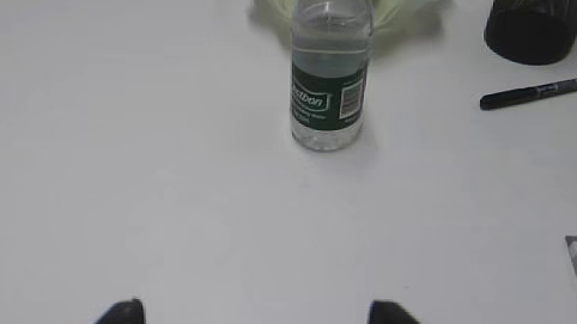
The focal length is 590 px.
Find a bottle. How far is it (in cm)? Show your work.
Location: (332, 24)
Opposite edges: (292, 34), (371, 35)
Span in the image = √((371 - 292)² + (35 - 34)²) = 79 px
True span ≈ 5.4 cm
Distance = focal length × true span / span in the image = 590 × 5.4 / 79 = 40.3 cm
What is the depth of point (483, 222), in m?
0.42
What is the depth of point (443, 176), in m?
0.45
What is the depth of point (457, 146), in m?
0.47
